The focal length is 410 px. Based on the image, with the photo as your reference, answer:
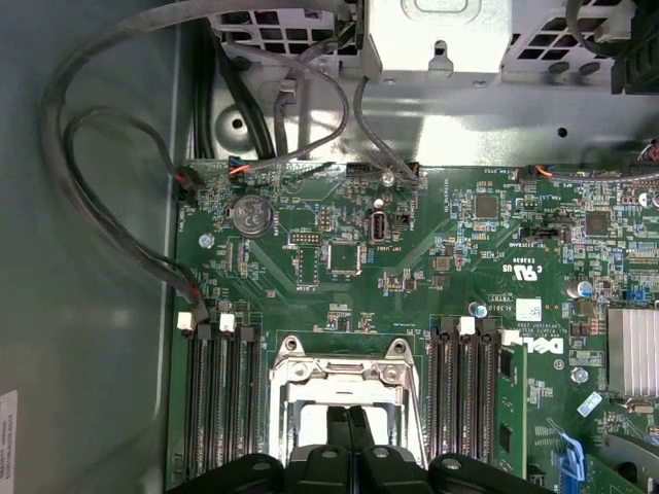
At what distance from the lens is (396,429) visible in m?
0.202

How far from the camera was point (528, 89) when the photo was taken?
0.229 m

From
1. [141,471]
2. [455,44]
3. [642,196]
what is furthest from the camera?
[642,196]

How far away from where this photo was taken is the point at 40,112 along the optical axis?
0.118 metres

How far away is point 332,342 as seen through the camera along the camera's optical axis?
0.209 m

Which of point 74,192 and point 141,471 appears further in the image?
point 141,471

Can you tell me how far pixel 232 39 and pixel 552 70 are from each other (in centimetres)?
17.7

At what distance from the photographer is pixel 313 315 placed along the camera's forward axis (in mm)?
210

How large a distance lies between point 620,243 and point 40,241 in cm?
25.3

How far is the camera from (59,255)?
128mm

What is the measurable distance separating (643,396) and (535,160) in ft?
0.429

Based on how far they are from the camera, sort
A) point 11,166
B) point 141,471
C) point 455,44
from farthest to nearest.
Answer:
point 141,471 → point 455,44 → point 11,166

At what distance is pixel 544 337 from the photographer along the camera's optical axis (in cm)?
20.7

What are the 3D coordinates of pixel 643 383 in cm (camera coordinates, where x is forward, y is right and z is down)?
(19.4, 15.1, 6.3)

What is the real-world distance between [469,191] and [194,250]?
14.7cm

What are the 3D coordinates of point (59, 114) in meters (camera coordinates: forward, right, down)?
(0.118, -0.079, -0.040)

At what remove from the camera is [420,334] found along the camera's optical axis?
0.683 feet

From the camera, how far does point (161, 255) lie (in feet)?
0.522

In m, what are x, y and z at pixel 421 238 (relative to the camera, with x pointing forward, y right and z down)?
(0.212, 0.048, -0.007)

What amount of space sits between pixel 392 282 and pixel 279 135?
0.104 m

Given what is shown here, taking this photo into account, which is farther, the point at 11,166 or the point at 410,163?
the point at 410,163
